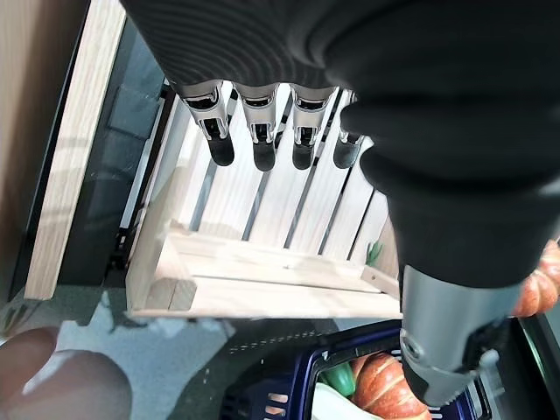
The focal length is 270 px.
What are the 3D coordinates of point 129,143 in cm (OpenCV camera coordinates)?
(-11.2, -6.0, 19.7)

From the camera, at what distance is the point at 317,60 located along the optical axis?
64 mm

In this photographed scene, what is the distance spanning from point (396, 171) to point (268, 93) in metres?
0.089

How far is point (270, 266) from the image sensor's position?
0.356 metres

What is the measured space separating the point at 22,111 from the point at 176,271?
0.129 m

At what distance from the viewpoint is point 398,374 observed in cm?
56.2

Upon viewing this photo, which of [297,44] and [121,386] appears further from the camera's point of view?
[121,386]

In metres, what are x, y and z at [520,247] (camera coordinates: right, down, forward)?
(0.052, 0.005, 0.061)

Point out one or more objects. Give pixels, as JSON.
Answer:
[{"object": "empty crate", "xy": [263, 290]}]

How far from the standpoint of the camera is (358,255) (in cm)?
49.7

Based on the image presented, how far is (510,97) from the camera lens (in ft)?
0.148

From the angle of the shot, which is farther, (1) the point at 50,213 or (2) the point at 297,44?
(1) the point at 50,213

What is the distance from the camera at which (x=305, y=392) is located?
35.8 centimetres

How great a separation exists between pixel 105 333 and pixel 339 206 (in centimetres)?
52.0

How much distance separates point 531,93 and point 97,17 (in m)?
0.196

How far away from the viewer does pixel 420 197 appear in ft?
0.197

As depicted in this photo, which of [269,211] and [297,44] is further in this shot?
[269,211]

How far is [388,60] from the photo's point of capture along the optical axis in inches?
2.02
